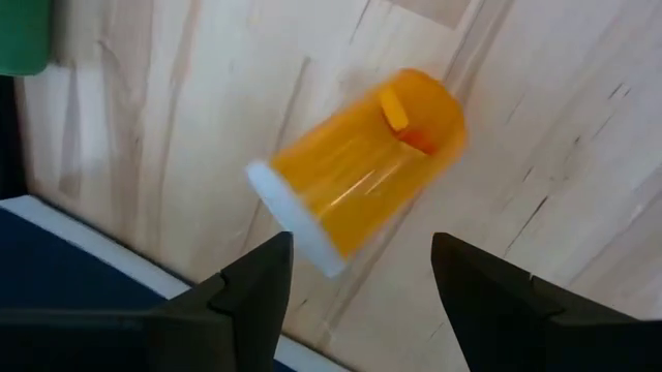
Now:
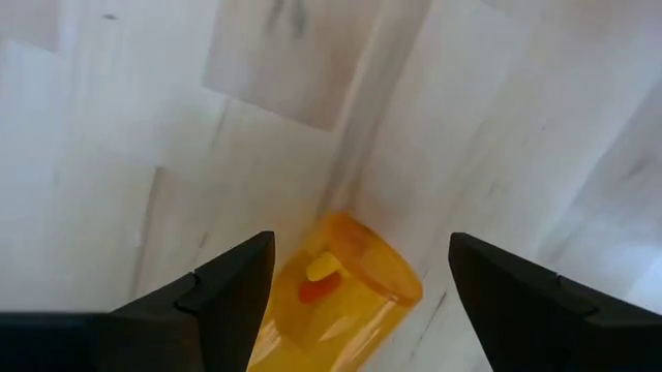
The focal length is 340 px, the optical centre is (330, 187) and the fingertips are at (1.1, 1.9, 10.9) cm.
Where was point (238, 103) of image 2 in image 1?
[386, 4]
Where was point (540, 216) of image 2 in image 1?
out of view
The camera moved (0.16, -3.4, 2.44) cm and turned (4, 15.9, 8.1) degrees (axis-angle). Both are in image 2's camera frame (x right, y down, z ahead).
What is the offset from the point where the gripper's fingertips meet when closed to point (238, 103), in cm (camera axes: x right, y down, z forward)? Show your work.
Match in image 1: (386, 4)
Lens distortion: small
Without the rotation = (386, 4) rotated by (-4, -15.9, -8.1) degrees = (267, 34)
Shift in y = 34 - 103 = -69 px
Pixels from centre = 34 - 187 = -153 px
Depth = (focal length * move down - pixels from centre * move ahead) / shift = (340 * (-3.4) - (-153) * 2.44) / (-69) = (-1156 - (-373.32)) / (-69) = -782.68 / (-69) = 11.3 cm
Right of the camera = (x - centre x) * depth / focal length = (238 - 330) * 11.3 / 340 = -3.1 cm
Down from the camera = (y - centre y) * depth / focal length = (103 - 187) * 11.3 / 340 = -2.8 cm
Offset = (right, down, depth) - fingertips = (-3.1, -2.8, 11.3) - (1.1, 1.9, 10.9) = (-4.2, -4.7, 0.4) cm
Between the fingers? no
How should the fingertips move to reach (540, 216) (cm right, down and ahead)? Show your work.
Match in image 1: out of view, so can't triangulate
Depth: about 11.8 cm
Right of the camera = (x - centre x) * depth / focal length = (540 - 330) * 11.8 / 340 = 7.3 cm
Down from the camera = (y - centre y) * depth / focal length = (216 - 187) * 11.8 / 340 = 1.0 cm
Offset = (right, down, depth) - fingertips = (7.3, 1.0, 11.8) - (1.1, 1.9, 10.9) = (6.2, -0.9, 0.9) cm
Between the fingers? no
